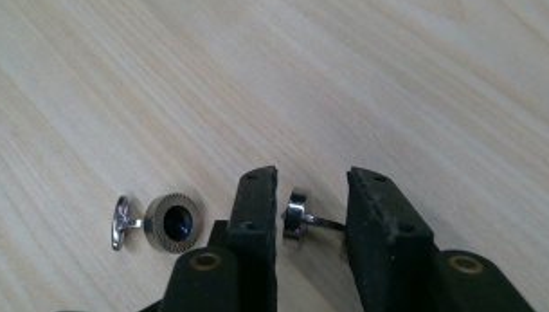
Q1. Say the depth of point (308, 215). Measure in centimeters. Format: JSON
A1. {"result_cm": 12.2}

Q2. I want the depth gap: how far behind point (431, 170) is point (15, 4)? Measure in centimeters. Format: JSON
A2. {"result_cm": 2.3}

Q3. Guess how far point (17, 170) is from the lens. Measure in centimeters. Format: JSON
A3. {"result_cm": 13.5}

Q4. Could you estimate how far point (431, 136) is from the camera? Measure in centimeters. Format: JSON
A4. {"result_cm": 13.2}

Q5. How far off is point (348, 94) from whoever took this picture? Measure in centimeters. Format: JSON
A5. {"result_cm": 13.7}

